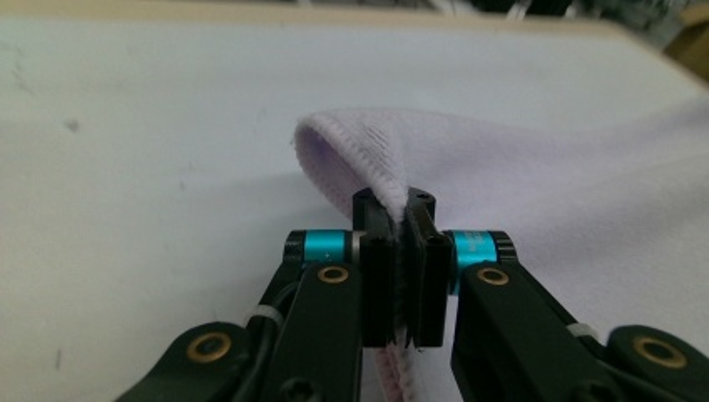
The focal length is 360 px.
depth check: the spot at pixel (462, 216) vs the spot at pixel (24, 325), which is farther
spot at pixel (462, 216)
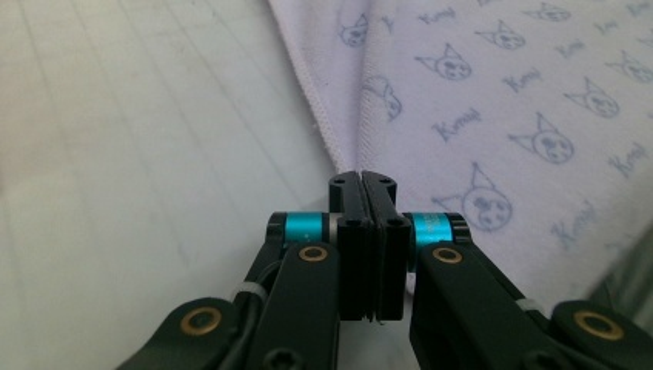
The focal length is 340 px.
depth check: the spot at pixel (501, 201) vs the spot at pixel (365, 347), which is farther
spot at pixel (501, 201)
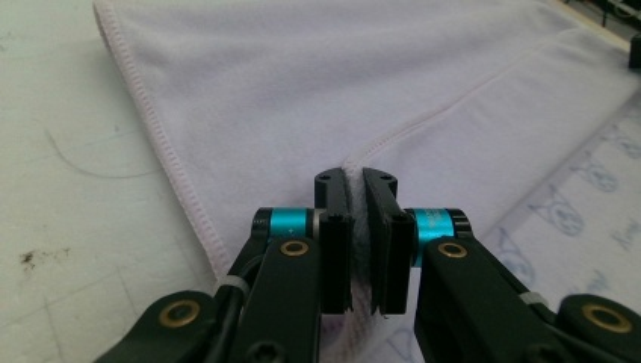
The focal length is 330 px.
depth check: the spot at pixel (247, 133) vs the spot at pixel (572, 177), which is farther
spot at pixel (572, 177)
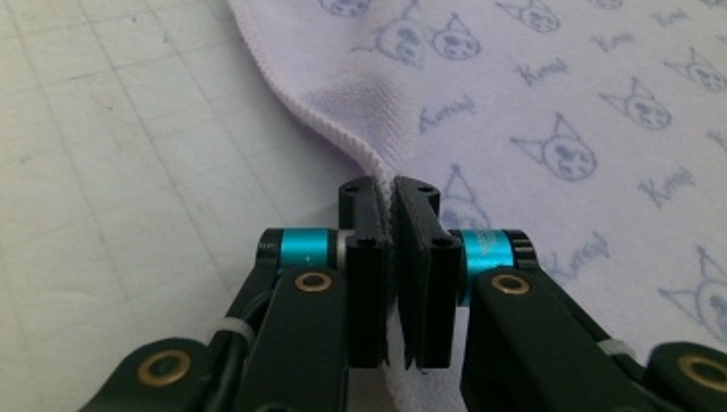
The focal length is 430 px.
depth check: the spot at pixel (587, 296) vs the spot at pixel (537, 147), which is farther
spot at pixel (537, 147)
